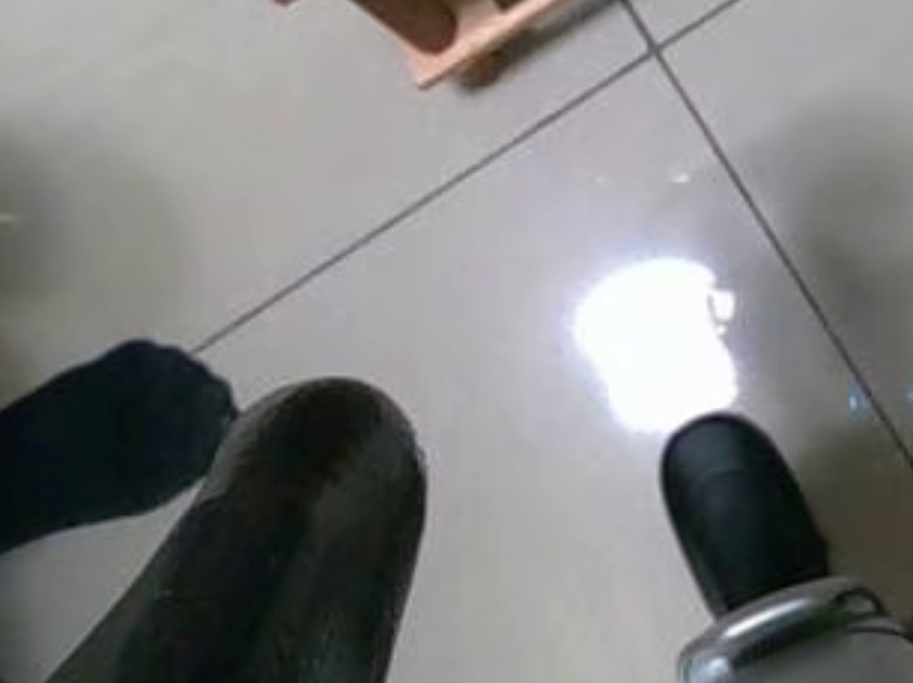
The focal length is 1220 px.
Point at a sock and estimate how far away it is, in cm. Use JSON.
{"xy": [117, 430], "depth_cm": 68.3}
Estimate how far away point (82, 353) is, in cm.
70.6
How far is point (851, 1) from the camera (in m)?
0.643
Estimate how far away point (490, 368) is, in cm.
68.9
